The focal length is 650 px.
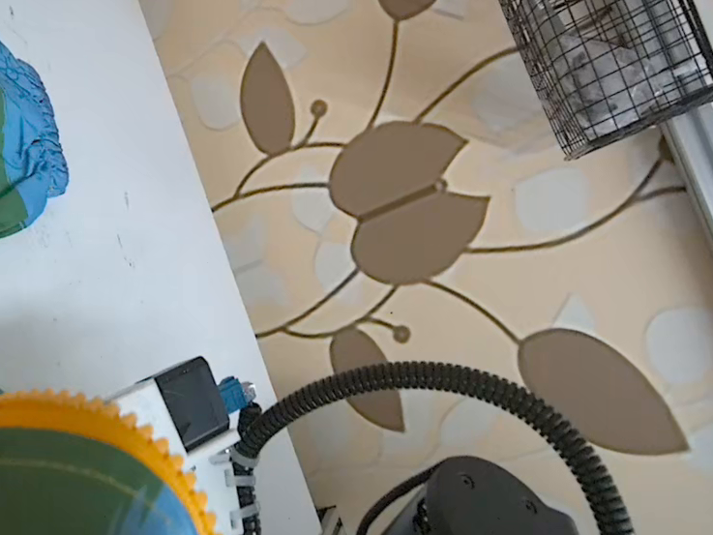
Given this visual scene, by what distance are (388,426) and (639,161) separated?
12.68 inches

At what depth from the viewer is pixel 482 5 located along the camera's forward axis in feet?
2.133

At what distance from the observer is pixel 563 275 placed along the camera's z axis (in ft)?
2.144

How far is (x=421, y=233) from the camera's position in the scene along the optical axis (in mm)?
671

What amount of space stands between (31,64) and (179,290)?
7.55 inches

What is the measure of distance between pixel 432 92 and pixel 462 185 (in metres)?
0.089

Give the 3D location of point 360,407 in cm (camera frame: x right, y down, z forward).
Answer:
(-0.3, 13.6, 69.0)

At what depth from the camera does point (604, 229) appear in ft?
2.119

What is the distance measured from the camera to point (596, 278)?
64.9cm

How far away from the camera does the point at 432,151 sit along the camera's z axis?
0.664 meters

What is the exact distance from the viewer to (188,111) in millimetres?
699

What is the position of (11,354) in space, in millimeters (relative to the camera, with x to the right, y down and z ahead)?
(-169, 40, 287)

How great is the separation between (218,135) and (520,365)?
374mm

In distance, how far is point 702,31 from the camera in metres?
0.566

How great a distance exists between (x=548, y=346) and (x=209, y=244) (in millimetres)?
327

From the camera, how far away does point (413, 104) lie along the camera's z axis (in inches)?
26.17

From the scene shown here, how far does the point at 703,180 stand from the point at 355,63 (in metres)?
0.311

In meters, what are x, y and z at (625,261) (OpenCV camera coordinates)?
(0.226, -0.005, 0.644)
